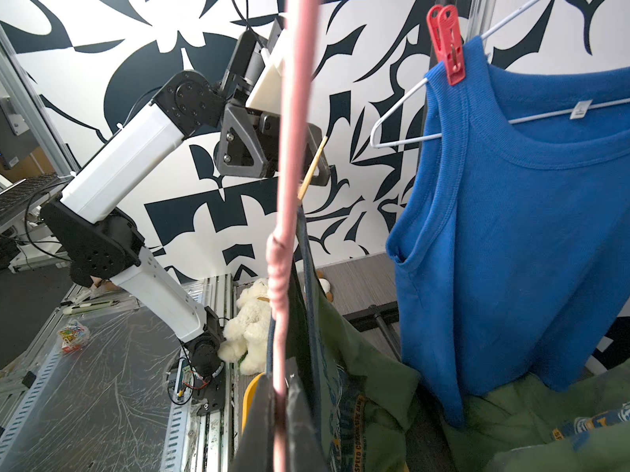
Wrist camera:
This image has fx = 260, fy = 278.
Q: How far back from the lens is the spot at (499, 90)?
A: ~9.9 inches.
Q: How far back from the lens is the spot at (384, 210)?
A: ~35.1 inches.
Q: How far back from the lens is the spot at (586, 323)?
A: ~16.1 inches.
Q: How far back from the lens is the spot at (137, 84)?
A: ~21.7 inches.
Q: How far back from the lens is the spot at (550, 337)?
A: ~17.5 inches.
